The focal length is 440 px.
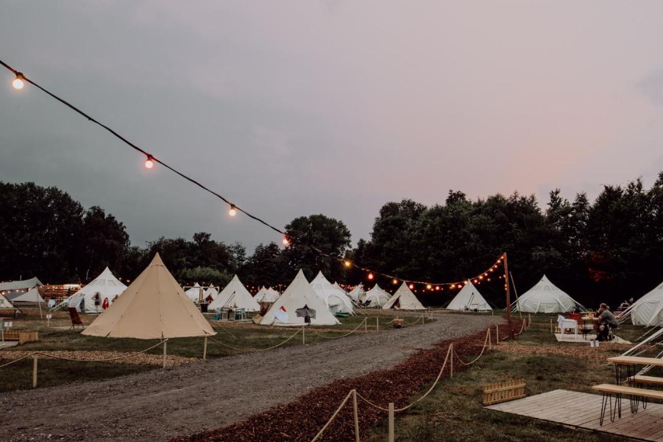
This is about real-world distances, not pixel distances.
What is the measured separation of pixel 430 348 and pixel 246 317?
17611mm

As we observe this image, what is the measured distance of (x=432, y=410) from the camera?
26.1 feet

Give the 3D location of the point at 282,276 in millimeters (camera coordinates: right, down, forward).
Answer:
(-7694, 8766, 69561)

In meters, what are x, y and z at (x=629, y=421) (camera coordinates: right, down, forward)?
(4.91, 3.31, 7.14)

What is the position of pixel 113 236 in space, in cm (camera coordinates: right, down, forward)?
(-3357, 246, 6821)

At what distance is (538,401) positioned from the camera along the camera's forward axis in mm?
8500

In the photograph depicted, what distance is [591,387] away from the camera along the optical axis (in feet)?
30.1

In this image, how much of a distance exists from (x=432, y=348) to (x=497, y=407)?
7996mm

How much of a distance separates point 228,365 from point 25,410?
17.8ft

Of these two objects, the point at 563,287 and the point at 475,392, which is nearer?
the point at 475,392

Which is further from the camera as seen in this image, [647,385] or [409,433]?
[647,385]

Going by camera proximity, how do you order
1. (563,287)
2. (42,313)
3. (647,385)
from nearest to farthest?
1. (647,385)
2. (42,313)
3. (563,287)

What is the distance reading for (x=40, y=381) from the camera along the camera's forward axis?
10402mm

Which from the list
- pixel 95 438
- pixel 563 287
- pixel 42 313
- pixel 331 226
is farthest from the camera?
pixel 331 226

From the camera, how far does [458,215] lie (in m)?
50.3

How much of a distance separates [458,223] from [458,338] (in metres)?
33.0

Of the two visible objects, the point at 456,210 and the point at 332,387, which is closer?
the point at 332,387

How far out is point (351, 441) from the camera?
21.1 feet

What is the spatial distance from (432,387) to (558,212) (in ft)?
135

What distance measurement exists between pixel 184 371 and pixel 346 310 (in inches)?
924

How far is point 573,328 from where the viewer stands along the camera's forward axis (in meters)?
19.3

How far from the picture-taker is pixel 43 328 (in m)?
22.3

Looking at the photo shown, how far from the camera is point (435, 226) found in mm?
51396
